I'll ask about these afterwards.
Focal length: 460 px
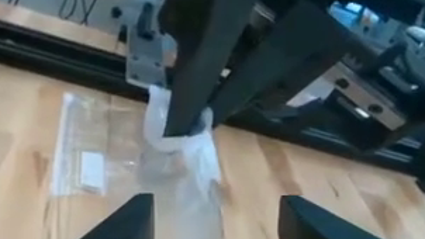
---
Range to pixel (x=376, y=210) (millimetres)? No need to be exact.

I'd estimate 549 mm.

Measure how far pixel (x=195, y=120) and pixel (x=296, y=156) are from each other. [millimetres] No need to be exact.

~441 mm

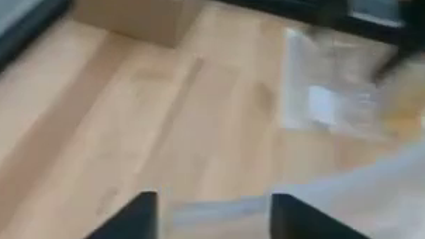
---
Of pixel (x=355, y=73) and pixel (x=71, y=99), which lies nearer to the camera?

Closer: pixel (x=71, y=99)

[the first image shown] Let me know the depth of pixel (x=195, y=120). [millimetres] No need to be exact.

Somewhere near 161 mm.

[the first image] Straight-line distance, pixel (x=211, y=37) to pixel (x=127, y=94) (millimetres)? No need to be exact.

roughly 383 mm

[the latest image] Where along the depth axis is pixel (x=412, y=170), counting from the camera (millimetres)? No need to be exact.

It's roughly 363 mm from the lens.

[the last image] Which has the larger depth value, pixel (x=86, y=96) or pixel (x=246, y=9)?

The farther one is pixel (x=246, y=9).

